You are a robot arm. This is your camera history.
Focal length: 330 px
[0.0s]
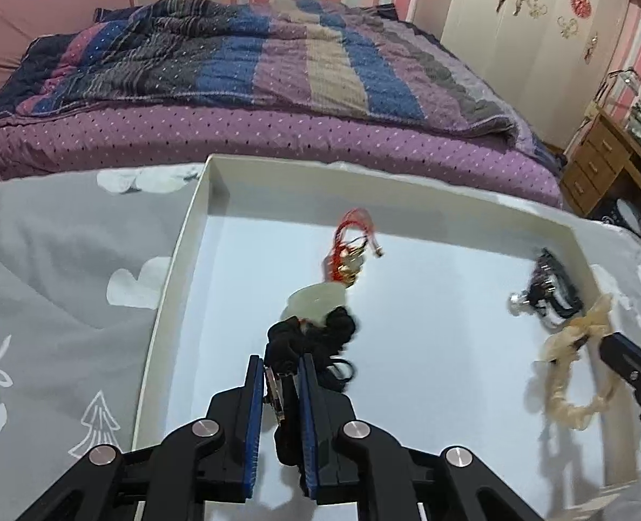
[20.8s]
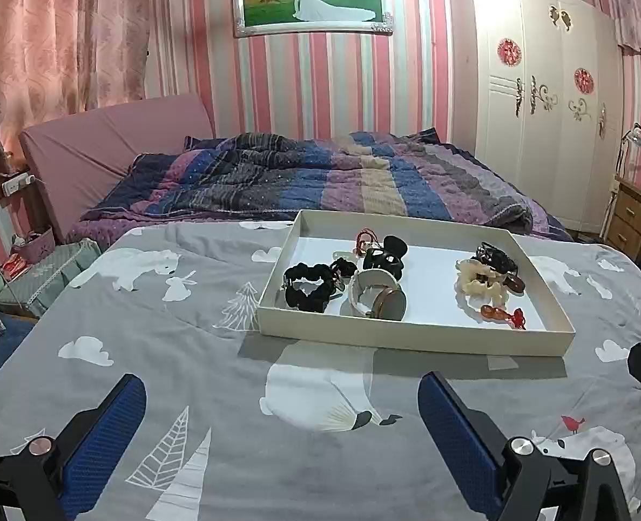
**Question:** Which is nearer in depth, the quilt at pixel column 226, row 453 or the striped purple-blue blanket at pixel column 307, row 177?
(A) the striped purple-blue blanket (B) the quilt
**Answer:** B

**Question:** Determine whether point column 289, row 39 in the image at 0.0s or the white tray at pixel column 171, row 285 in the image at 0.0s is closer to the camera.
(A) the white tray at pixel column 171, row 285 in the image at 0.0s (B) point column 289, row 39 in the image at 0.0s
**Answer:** A

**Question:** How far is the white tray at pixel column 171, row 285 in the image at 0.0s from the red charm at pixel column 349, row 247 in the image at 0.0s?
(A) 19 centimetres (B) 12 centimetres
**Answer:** B

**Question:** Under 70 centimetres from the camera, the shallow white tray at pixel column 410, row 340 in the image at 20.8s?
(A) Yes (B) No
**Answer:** A

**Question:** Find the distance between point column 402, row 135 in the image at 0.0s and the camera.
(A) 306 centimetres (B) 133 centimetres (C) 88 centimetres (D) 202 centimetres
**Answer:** C

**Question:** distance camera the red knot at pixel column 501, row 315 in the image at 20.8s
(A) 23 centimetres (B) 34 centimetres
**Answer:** B

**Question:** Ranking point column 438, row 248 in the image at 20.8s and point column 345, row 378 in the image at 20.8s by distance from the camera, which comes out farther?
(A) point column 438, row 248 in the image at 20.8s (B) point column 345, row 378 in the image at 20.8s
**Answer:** A

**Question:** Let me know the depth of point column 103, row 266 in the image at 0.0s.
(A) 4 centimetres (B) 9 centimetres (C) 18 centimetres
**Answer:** C

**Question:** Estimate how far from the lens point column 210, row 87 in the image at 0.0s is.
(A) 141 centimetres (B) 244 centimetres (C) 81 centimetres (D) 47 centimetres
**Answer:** C

